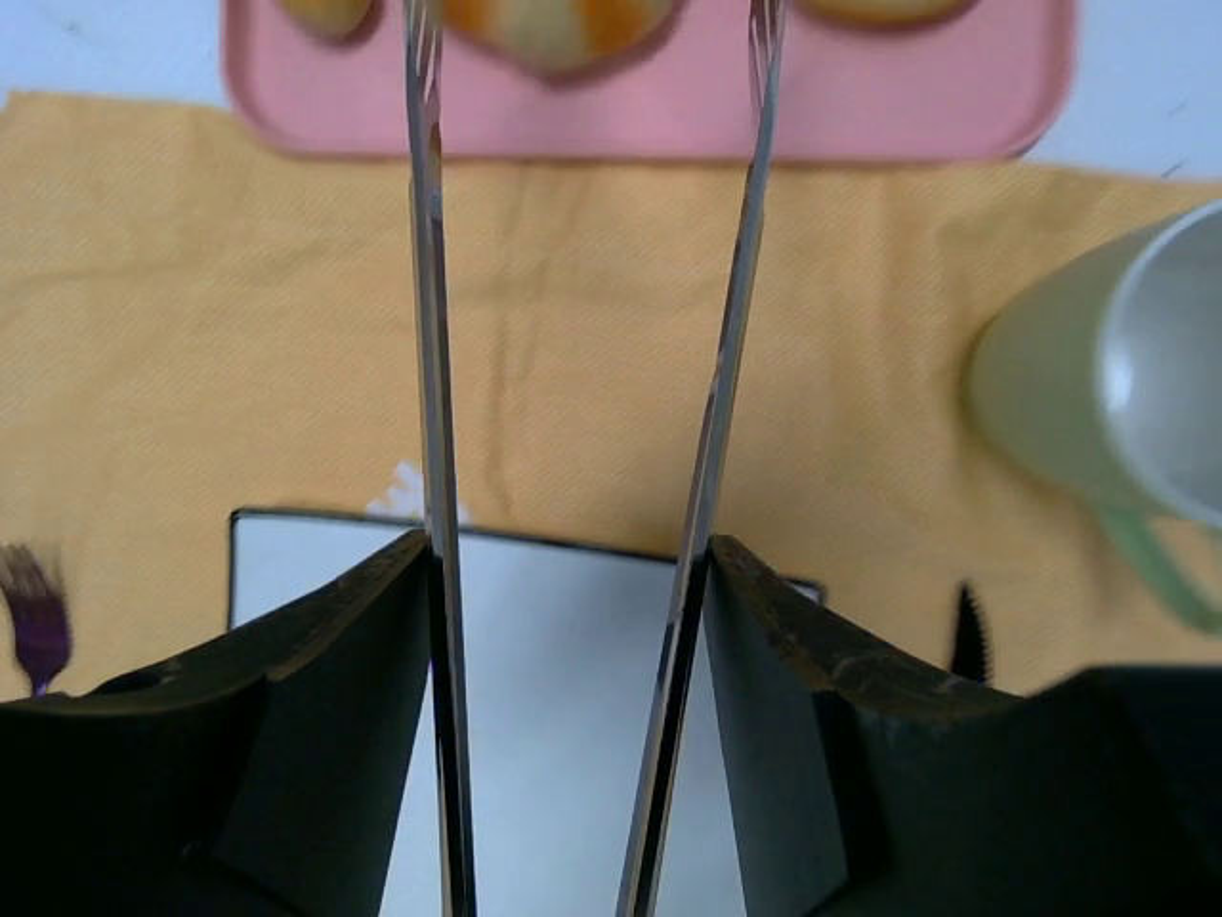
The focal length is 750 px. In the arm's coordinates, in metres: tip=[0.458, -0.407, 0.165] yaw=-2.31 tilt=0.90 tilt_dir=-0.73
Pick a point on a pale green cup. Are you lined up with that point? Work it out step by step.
Pale green cup: pixel (1096, 371)
Spot straight below the gripper: (588, 516)
Gap right in the picture: about 0.126 m
Gap up in the picture: about 0.040 m
Picture right, in the arm's axes = (cos(yaw), sin(yaw)) = (cos(-2.31), sin(-2.31)) = (-0.674, -0.739)
Picture up, in the arm's axes = (-sin(yaw), cos(yaw)) = (0.739, -0.674)
Move = gap right * picture right + gap up * picture up = 0.126 * (-0.674, -0.739) + 0.040 * (0.739, -0.674) = (-0.055, -0.120) m
Target = tip + move = (0.458, -0.407) + (-0.055, -0.120) = (0.403, -0.527) m
Length of the move = sqrt((-0.055)^2 + (-0.120)^2) = 0.132 m
Lined up (within 0.02 m)? 0.132 >= 0.02, so no
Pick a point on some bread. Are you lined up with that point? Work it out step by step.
Bread: pixel (554, 37)
Spot straight below the gripper: (588, 516)
Gap right in the picture: about -0.011 m
Gap up in the picture: about 0.162 m
Picture right, in the arm's axes = (cos(yaw), sin(yaw)) = (cos(-2.31), sin(-2.31)) = (-0.674, -0.739)
Picture up, in the arm's axes = (-sin(yaw), cos(yaw)) = (0.739, -0.674)
Move = gap right * picture right + gap up * picture up = -0.011 * (-0.674, -0.739) + 0.162 * (0.739, -0.674) = (0.127, -0.101) m
Target = tip + move = (0.458, -0.407) + (0.127, -0.101) = (0.585, -0.508) m
Length of the move = sqrt(0.127^2 + (-0.101)^2) = 0.162 m
Lined up (within 0.02 m)? 0.162 >= 0.02, so no
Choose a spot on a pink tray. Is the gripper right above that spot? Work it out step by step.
Pink tray: pixel (969, 86)
Spot straight below the gripper: (588, 516)
Gap right in the picture: about 0.139 m
Gap up in the picture: about 0.158 m
Picture right, in the arm's axes = (cos(yaw), sin(yaw)) = (cos(-2.31), sin(-2.31)) = (-0.674, -0.739)
Picture up, in the arm's axes = (-sin(yaw), cos(yaw)) = (0.739, -0.674)
Move = gap right * picture right + gap up * picture up = 0.139 * (-0.674, -0.739) + 0.158 * (0.739, -0.674) = (0.023, -0.209) m
Target = tip + move = (0.458, -0.407) + (0.023, -0.209) = (0.481, -0.616) m
Length of the move = sqrt(0.023^2 + (-0.209)^2) = 0.210 m
Lined up (within 0.02 m)? 0.210 >= 0.02, so no
